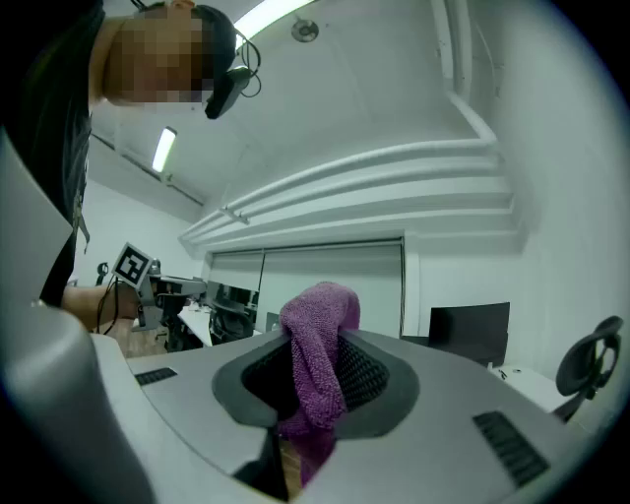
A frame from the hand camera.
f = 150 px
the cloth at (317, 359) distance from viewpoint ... 3 in
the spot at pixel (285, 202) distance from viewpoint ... 50 in
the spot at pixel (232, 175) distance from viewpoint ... 98 in
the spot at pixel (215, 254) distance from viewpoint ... 108 in
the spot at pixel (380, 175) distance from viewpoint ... 35 in
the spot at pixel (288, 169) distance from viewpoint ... 75 in
